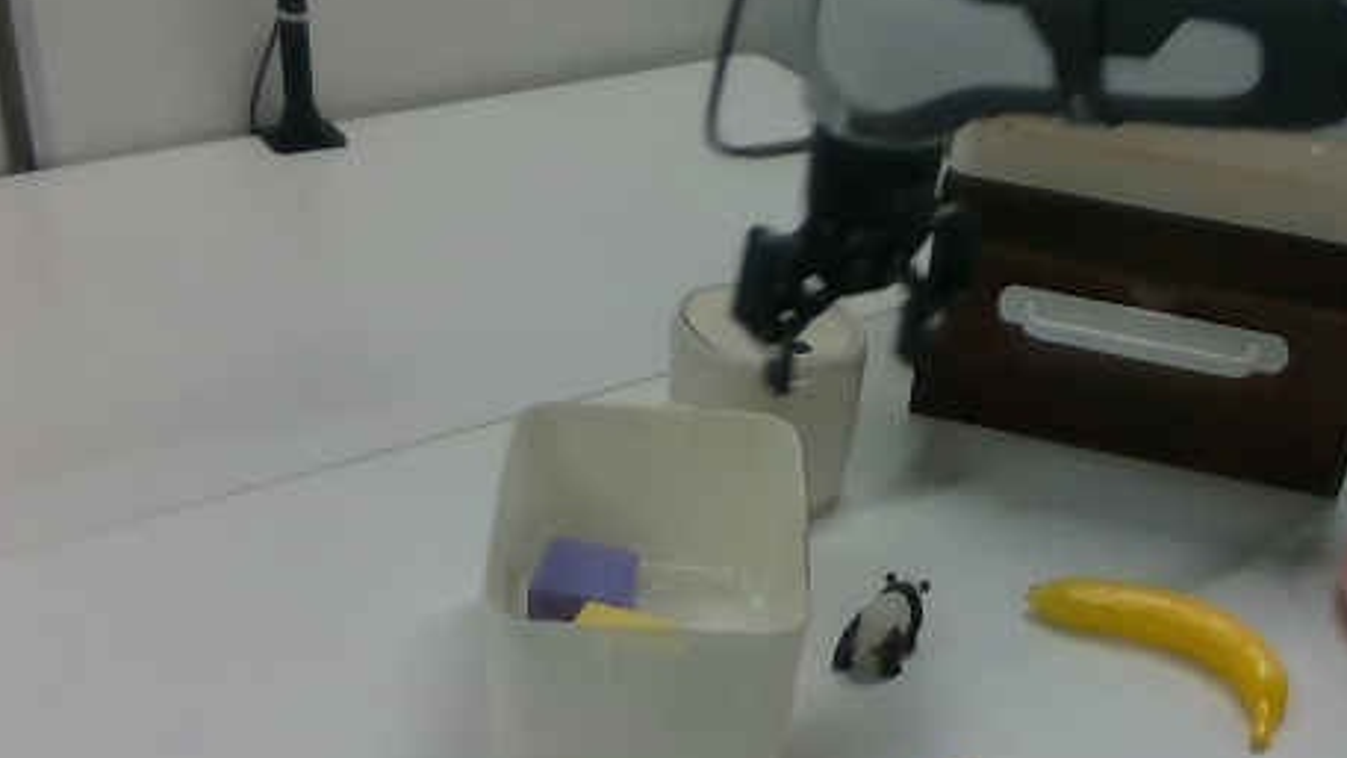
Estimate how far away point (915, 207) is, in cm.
96.3
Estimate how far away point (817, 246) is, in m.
0.98
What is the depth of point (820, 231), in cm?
97.8
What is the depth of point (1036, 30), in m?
0.73
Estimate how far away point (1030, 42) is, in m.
0.73
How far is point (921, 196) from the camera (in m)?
0.96
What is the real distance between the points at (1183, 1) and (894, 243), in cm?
33.2
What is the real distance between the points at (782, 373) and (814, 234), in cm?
8.7
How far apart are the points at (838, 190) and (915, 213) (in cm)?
4.4
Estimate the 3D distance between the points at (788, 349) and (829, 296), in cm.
4.0
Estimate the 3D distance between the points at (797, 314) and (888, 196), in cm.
8.9
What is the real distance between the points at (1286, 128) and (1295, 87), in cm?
2.2
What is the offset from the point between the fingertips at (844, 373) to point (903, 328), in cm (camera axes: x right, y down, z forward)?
3.6, -2.7, 1.4
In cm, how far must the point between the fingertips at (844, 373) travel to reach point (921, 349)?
4.8
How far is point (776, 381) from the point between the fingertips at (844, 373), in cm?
5.2
